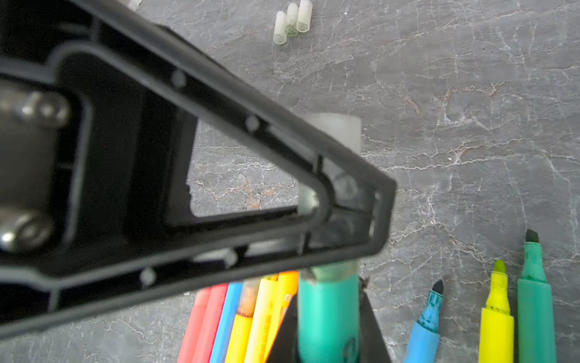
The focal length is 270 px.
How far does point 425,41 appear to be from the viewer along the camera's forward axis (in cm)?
21.6

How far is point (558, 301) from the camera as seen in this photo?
0.130m

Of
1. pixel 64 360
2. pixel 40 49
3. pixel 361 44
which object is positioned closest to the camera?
pixel 40 49

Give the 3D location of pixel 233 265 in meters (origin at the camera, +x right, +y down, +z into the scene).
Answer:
(-0.011, 0.016, 0.058)

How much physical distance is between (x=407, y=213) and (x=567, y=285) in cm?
9.1

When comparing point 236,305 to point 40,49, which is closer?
point 40,49

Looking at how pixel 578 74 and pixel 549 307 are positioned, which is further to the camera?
pixel 578 74

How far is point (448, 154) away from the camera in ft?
0.593

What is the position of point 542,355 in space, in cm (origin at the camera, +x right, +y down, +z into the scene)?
(12.3, 7.9, 12.1)

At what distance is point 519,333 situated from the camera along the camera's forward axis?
13.0 cm

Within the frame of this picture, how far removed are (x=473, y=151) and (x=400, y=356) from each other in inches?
5.29

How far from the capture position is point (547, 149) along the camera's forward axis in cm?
14.9

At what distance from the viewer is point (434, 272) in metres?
0.166

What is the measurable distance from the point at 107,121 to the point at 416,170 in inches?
7.28

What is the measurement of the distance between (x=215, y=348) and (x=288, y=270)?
19.4 cm

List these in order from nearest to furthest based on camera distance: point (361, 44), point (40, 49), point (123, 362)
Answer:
point (40, 49) → point (361, 44) → point (123, 362)

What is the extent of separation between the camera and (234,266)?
58mm

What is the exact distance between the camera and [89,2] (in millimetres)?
46

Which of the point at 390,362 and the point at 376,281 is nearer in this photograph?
the point at 390,362

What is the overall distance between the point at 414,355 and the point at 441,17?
9.74 inches

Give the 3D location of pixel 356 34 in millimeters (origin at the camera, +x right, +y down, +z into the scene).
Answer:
(69, -143, 260)

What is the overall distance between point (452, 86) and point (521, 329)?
156 millimetres

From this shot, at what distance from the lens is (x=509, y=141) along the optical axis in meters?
0.162
